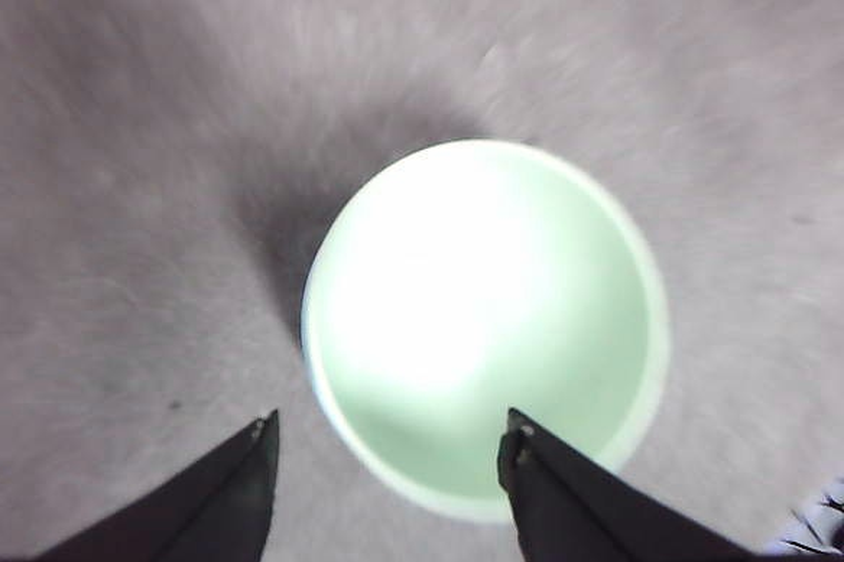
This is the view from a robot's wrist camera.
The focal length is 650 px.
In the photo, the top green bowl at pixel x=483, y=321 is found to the right of the gripper.
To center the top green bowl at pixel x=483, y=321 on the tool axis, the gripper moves 0.043 m right and 0.051 m down.
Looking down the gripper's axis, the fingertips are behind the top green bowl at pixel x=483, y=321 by 0.190 m.
